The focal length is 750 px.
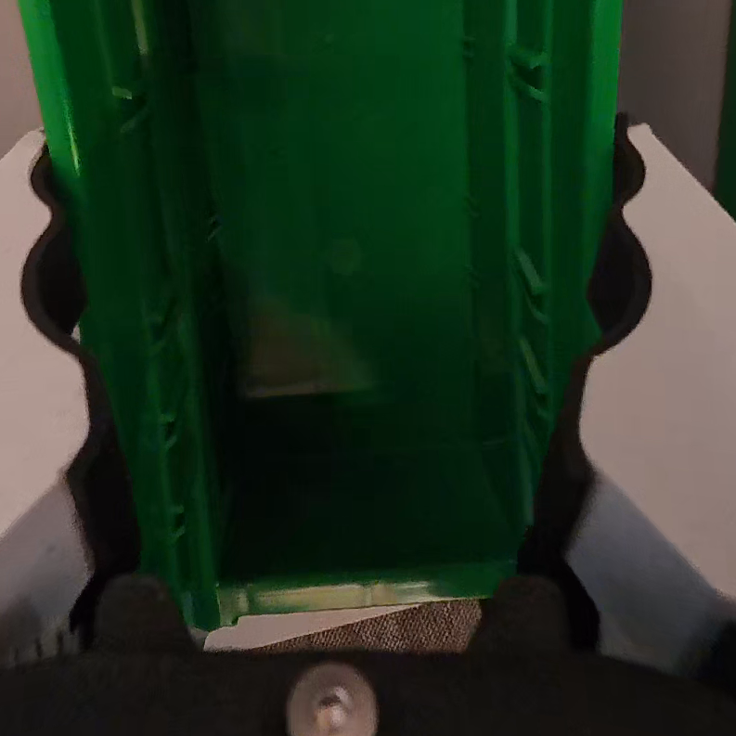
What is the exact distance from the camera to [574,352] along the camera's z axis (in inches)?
5.75

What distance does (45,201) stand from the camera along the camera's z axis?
0.101 metres

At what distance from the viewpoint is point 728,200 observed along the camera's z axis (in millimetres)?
243

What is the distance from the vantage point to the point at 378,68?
0.618 ft

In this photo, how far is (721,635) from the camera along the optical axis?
0.218 feet

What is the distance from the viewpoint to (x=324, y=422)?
23.6 cm

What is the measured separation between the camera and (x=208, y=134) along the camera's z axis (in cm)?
19.5

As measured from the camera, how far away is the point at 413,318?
22.4 cm

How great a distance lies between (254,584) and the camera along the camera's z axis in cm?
20.7
